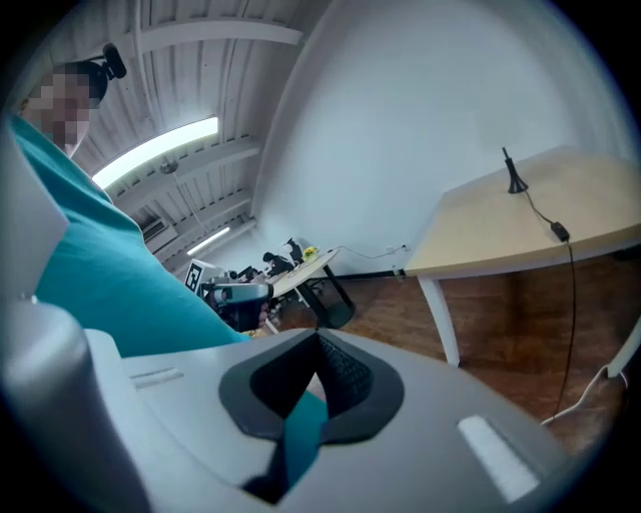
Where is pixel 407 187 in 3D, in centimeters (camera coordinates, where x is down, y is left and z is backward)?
(-63.1, -83.7, -127.2)

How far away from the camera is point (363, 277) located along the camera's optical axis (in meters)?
2.32

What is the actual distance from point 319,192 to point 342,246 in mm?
889

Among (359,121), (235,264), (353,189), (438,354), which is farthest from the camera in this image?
(235,264)

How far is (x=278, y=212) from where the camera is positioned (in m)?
3.29

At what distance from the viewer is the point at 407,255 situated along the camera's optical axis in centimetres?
163.6

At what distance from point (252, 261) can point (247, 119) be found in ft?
13.79

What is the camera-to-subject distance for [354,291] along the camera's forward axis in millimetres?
2166

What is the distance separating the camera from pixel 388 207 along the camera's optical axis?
4.996 feet

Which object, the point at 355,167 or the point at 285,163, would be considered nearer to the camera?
the point at 355,167

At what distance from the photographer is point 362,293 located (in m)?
1.99

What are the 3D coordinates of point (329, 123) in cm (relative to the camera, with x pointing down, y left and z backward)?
(-151.4, -10.3, -144.5)

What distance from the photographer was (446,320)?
514 millimetres

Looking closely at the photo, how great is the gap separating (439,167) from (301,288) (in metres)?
1.91

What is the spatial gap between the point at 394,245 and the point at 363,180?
0.84 m

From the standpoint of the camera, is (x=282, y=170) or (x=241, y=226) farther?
(x=241, y=226)

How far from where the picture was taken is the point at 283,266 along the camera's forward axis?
3.02m
